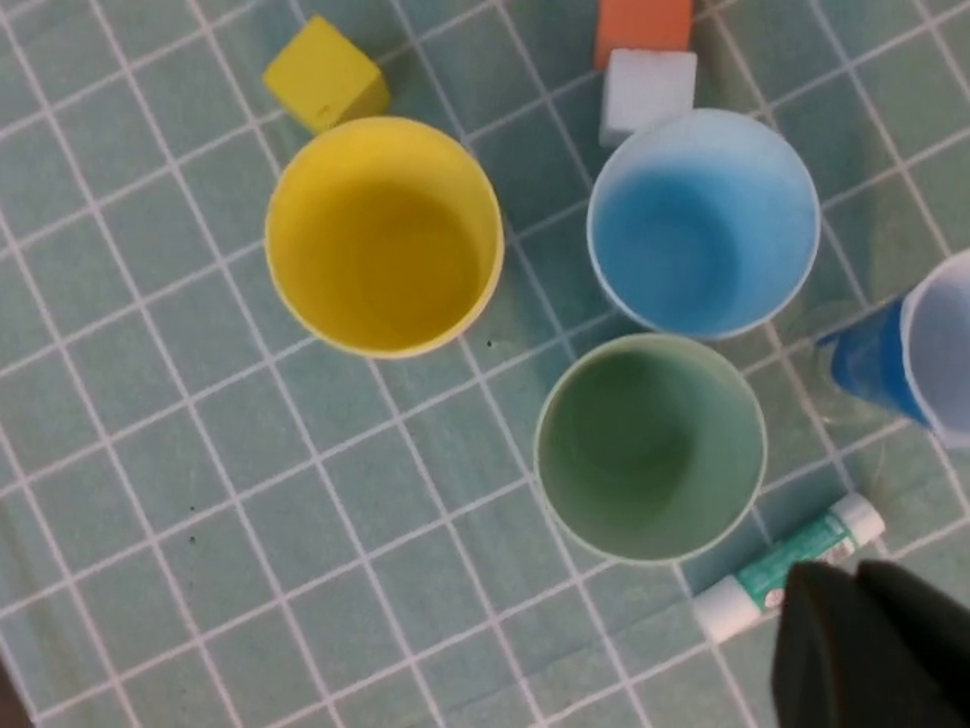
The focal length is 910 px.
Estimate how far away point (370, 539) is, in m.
0.386
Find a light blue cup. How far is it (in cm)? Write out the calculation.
Location: (705, 220)
Edge pixels: (658, 123), (749, 330)
Size in the image = √((749 − 658)² + (330 − 123)²) = 226 px
Real size ≈ 8.7 cm
Depth = focal length × real size / size in the image = 910 × 8.7 / 226 = 35.0 cm
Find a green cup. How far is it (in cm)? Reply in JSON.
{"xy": [650, 443], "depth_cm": 37.5}
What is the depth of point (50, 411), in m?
0.391
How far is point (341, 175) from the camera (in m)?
0.313
